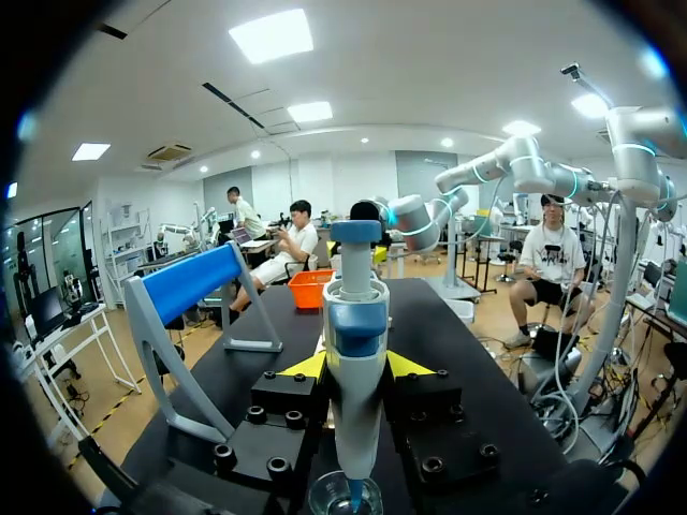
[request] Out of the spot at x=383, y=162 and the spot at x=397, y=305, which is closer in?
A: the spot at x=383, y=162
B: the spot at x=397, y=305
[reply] B
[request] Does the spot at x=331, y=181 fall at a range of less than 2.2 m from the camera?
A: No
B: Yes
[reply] A
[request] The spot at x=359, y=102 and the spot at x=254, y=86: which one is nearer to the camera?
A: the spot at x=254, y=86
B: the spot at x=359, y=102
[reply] A
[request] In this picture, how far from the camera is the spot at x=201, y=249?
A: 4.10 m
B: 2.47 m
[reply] B
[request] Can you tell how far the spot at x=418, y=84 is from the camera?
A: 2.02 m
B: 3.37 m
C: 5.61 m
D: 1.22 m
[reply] A
